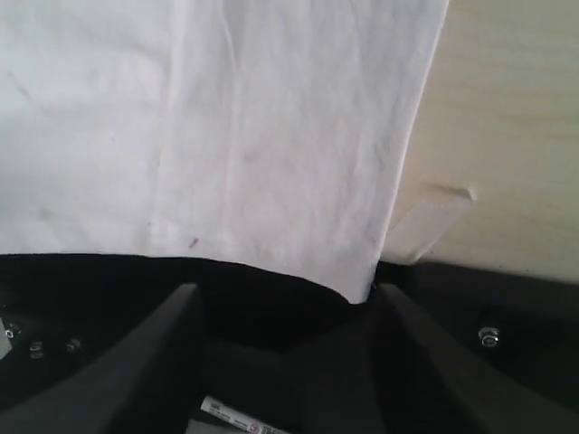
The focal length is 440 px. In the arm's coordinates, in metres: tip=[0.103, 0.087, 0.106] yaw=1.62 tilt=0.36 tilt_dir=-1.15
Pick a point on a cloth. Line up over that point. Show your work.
Cloth: pixel (226, 130)
Where the gripper would land: (360, 167)
Error right in the picture ≈ -0.069 m
Error up in the picture ≈ 0.009 m
Picture right, in the arm's axes = (cos(yaw), sin(yaw)) = (cos(1.62), sin(1.62)) = (-0.049, 0.999)
Picture up, in the arm's axes = (-sin(yaw), cos(yaw)) = (-0.999, -0.049)
Move = error right × picture right + error up × picture up = -0.069 × (-0.049, 0.999) + 0.009 × (-0.999, -0.049) = (-0.006, -0.069) m
Target = tip + move = (0.103, 0.087) + (-0.006, -0.069) = (0.097, 0.018) m
Distance to move = √((-0.006)² + (-0.069)²) = 0.069 m
Lined up before moving (within 0.02 m)? 0.069 ≥ 0.02, so no
